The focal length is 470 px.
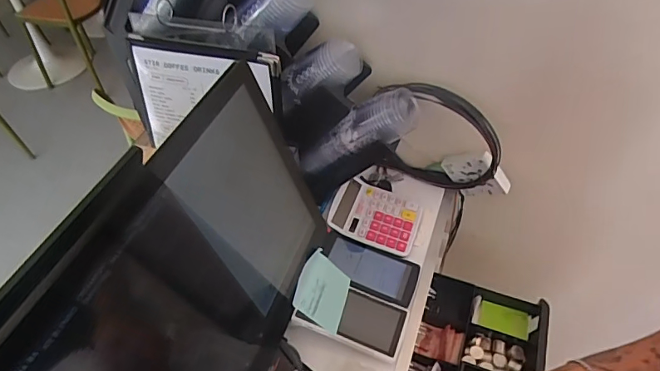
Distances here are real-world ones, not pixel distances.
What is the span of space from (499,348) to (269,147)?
55.8 cm

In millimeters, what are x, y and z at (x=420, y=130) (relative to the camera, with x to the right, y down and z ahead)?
(150, -92, 775)

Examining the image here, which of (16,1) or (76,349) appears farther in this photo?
(16,1)

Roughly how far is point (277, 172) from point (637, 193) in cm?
63.9

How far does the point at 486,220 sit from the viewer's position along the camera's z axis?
91.0 cm

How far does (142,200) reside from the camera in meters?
0.470

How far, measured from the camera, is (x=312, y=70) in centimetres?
65.2

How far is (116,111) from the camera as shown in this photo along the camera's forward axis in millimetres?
1177

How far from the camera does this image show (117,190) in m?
0.455

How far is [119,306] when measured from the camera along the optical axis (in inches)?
21.10

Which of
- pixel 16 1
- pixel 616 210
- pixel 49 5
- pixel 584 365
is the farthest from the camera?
pixel 16 1

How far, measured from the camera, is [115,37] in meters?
0.714

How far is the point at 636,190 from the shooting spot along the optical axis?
0.771 meters

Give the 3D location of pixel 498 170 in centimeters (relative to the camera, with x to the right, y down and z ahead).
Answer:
(27.1, -2.3, 74.9)

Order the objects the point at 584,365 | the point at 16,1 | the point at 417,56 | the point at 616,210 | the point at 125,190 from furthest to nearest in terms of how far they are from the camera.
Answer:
the point at 16,1 > the point at 616,210 > the point at 417,56 > the point at 125,190 > the point at 584,365

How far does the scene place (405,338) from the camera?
643 mm

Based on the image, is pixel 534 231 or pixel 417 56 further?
pixel 534 231

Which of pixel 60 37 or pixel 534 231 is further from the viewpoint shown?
pixel 60 37

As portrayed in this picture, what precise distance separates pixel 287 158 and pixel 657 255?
2.365 feet

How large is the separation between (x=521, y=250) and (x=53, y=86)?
93.73 inches

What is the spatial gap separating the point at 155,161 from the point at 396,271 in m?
0.403

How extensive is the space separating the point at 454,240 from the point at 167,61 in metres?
0.634

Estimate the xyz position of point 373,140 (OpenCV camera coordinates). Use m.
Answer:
(0.065, -0.068, 0.698)
